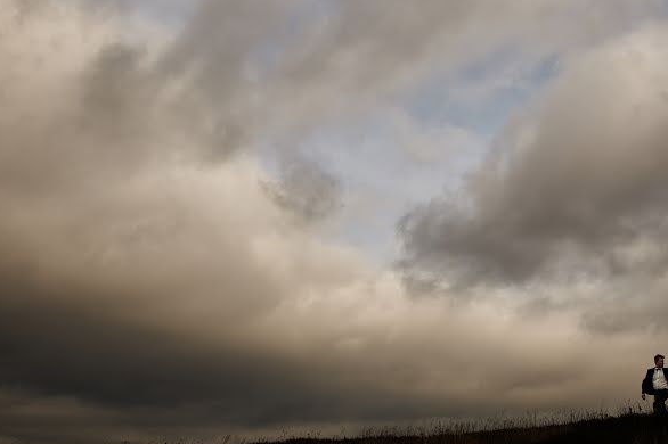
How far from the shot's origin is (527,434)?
21536mm

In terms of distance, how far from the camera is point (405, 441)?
2245cm

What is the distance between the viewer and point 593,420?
21.8 meters

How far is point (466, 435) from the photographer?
2286 cm

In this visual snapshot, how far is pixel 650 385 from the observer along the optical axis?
2049 cm
